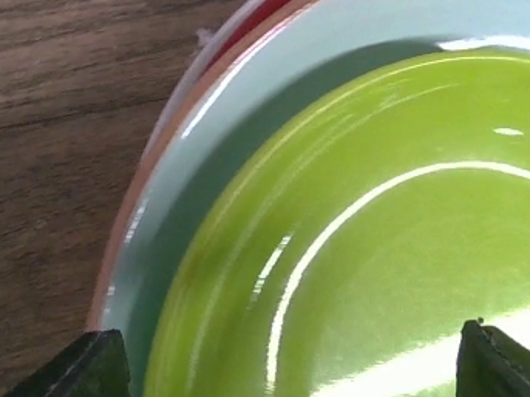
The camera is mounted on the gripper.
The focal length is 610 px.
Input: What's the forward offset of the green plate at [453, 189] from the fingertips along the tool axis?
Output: 5.2cm
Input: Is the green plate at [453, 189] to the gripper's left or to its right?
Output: right
